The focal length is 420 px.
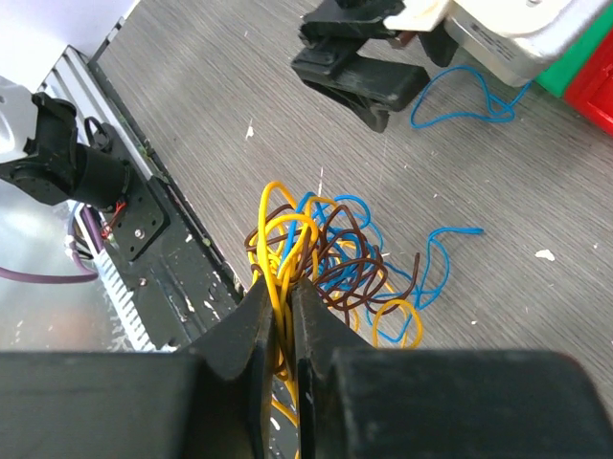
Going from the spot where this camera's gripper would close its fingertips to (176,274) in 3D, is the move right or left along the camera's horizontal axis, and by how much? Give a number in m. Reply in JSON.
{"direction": "left", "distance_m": 0.124}

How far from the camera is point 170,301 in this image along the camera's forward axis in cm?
41.2

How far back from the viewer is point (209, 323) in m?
0.386

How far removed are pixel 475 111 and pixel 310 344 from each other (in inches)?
11.17

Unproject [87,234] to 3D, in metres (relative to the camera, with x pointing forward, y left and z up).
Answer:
(0.503, 0.273, -0.007)

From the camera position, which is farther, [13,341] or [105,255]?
[13,341]

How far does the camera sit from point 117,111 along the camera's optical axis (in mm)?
541

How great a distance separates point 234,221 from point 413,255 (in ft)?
0.579

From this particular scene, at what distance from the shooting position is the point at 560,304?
26.1 centimetres

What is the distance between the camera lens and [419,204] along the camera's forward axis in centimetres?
31.8

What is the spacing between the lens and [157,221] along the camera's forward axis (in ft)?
1.439

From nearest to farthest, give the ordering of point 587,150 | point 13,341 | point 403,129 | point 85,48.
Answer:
1. point 587,150
2. point 403,129
3. point 13,341
4. point 85,48

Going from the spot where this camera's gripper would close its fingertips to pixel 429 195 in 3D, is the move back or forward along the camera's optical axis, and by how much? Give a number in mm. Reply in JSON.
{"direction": "forward", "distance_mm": 167}

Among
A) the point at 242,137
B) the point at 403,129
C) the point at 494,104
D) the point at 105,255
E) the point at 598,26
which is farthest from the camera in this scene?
the point at 105,255

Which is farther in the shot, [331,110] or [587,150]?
[331,110]

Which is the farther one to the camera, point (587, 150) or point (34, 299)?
point (34, 299)

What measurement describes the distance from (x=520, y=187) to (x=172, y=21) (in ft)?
1.511

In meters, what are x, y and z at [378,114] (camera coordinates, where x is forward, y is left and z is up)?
(0.275, -0.047, 0.076)

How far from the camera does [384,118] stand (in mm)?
281

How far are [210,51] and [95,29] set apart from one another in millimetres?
304

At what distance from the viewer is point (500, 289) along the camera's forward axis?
0.278 metres

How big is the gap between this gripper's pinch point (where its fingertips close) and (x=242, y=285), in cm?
23.9

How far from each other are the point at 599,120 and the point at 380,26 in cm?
14.9

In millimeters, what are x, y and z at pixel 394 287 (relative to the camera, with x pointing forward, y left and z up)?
(312, -65, -43)

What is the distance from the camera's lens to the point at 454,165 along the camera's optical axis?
1.023 ft

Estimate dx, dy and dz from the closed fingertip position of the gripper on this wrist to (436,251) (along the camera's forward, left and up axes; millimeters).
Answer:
(155, -102, 4)
